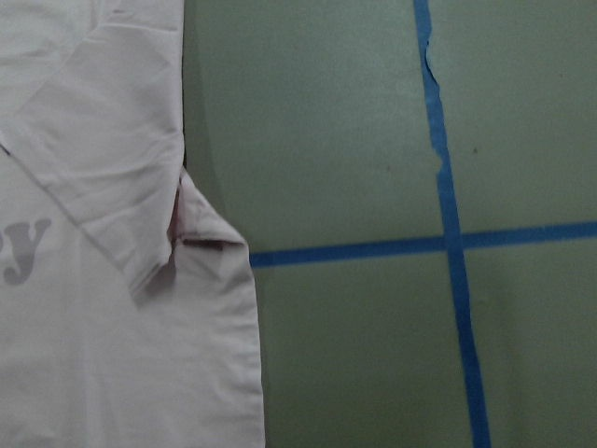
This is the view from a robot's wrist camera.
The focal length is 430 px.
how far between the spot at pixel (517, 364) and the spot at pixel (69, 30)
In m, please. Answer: 0.382 meters
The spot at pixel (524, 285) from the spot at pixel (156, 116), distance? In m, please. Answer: 0.261 meters
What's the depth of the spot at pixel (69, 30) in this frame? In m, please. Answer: 0.323 meters
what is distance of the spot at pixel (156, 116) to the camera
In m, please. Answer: 0.299 meters
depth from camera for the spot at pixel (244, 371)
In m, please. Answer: 0.267 meters
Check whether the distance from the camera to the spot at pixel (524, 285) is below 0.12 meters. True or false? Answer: false
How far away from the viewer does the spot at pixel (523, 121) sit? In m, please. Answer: 0.271 meters
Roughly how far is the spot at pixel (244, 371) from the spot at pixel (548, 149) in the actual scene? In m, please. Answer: 0.232 meters
